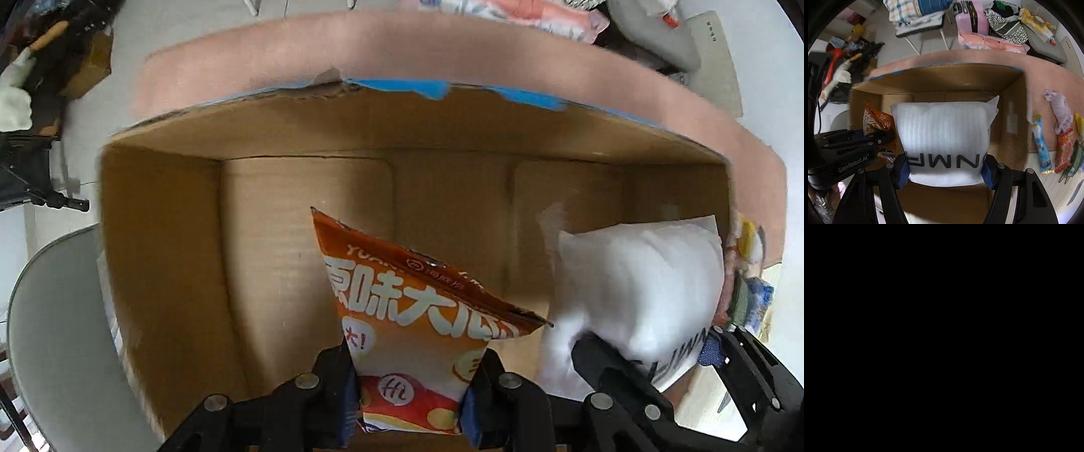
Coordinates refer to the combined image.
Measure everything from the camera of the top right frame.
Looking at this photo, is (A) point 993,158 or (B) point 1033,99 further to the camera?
(B) point 1033,99

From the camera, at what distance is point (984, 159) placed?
0.088m

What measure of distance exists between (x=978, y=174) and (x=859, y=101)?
0.282 m

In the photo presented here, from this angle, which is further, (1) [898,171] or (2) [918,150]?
(2) [918,150]

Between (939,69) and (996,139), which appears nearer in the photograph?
(939,69)

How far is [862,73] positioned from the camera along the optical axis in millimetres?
1176

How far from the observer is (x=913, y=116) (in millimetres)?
95

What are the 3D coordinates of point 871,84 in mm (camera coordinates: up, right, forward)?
(64, -148, 169)

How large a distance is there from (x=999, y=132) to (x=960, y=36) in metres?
0.669

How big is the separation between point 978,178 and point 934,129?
0.066 meters

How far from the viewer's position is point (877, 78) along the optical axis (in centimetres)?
14.4

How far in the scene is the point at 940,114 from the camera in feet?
0.302

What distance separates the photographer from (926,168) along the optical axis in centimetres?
9.0

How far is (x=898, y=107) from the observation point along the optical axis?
10.0cm

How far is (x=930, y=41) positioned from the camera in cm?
99.3

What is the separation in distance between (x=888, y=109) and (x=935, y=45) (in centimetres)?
105.1

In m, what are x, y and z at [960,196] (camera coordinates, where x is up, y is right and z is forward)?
(-0.180, 0.034, 0.190)
